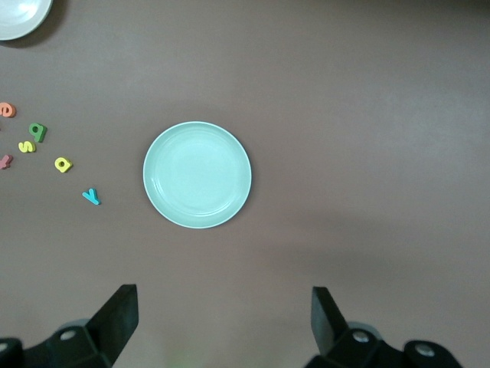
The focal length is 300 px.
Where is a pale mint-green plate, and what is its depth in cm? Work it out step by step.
Location: (196, 166)
Edges: (143, 174), (251, 174)
Apparent span = 251 - 143 = 108 px
Physical span ≈ 19.9 cm
Depth = focal length × physical span / apparent span = 300 × 19.9 / 108 = 55.3 cm
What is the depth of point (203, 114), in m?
0.550
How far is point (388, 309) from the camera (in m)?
0.628
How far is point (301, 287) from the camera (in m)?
0.616
